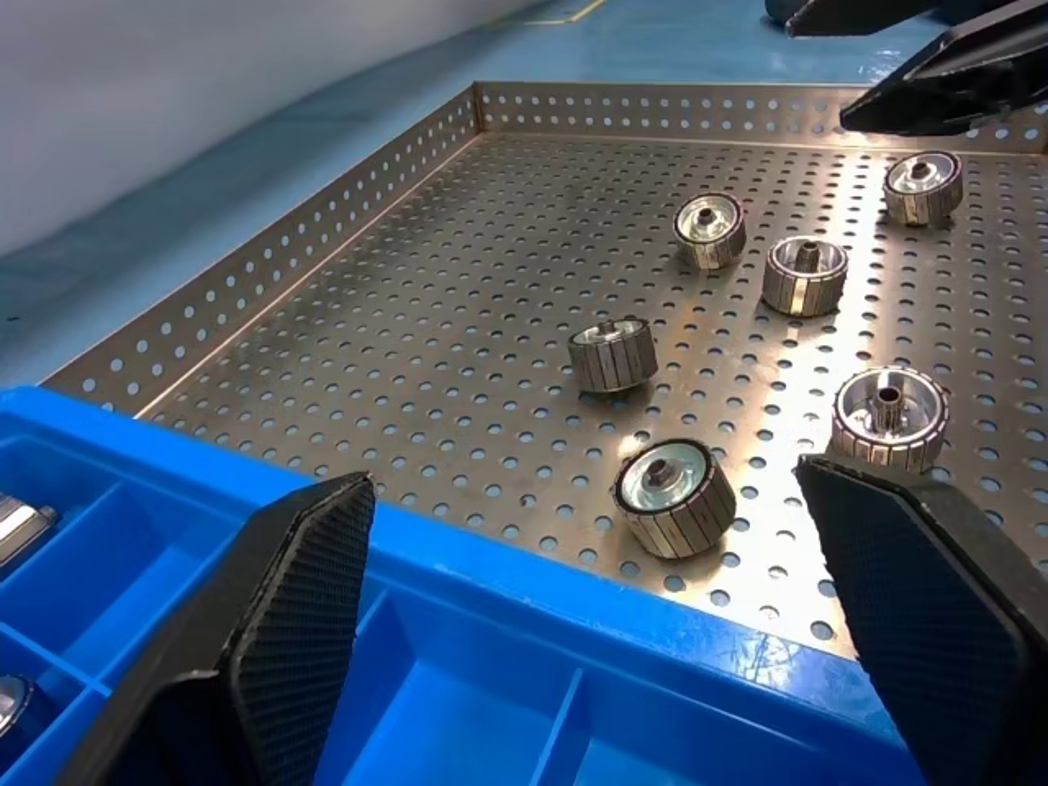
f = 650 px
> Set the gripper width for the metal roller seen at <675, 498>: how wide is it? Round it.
Something like 3 cm.
